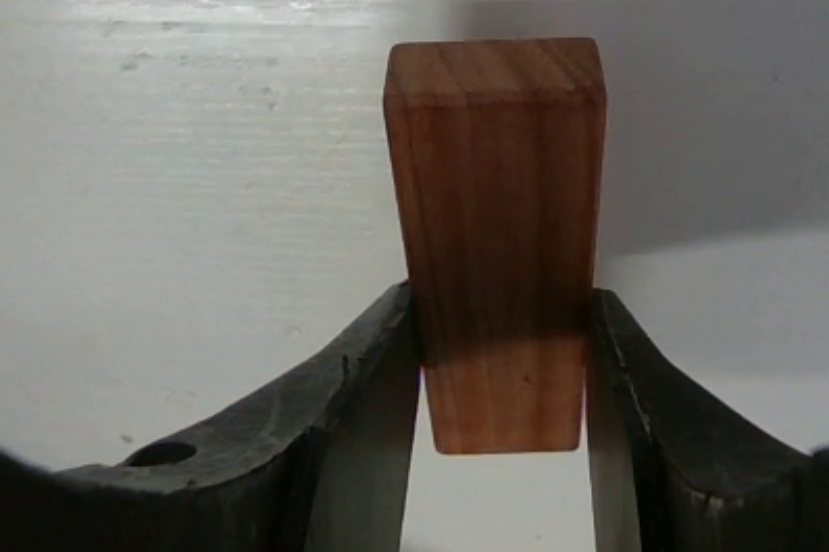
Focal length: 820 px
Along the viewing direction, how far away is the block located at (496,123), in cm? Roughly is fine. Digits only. 11
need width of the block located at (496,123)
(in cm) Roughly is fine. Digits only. 3
